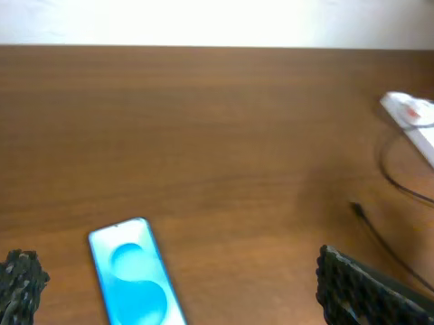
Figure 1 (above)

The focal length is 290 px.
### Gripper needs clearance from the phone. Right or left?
right

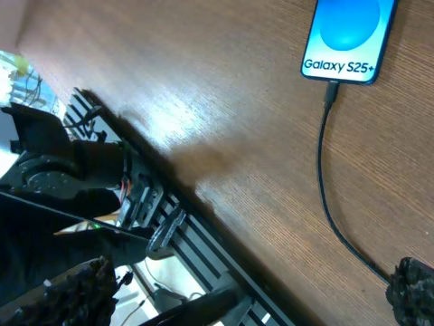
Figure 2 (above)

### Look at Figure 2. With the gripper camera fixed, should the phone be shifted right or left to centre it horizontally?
left

